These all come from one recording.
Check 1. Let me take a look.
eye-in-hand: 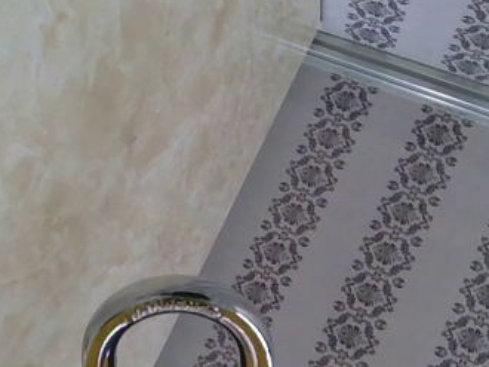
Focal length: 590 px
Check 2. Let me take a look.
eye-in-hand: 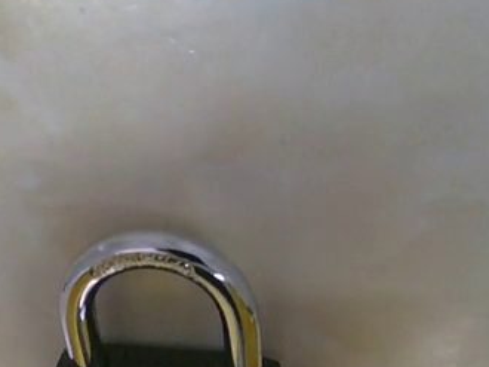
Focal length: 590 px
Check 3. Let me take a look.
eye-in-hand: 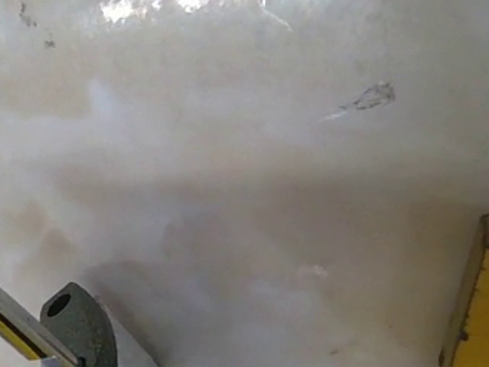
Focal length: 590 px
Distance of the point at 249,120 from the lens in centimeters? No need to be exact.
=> roughly 9 cm
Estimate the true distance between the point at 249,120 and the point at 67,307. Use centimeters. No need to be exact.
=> roughly 4 cm
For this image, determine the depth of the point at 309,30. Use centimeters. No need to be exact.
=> roughly 9 cm
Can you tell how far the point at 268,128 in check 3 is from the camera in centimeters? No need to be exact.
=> roughly 9 cm
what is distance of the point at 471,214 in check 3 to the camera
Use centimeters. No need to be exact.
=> roughly 9 cm
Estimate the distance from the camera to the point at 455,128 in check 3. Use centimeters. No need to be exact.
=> roughly 9 cm
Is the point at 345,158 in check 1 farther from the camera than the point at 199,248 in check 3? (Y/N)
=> Y
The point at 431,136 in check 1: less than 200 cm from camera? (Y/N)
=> Y
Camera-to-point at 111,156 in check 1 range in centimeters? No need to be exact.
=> roughly 37 cm
